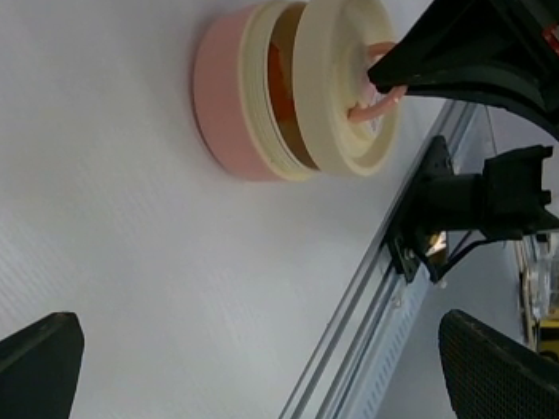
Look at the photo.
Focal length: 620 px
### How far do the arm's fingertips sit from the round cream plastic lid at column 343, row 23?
I'd put it at 261 millimeters.

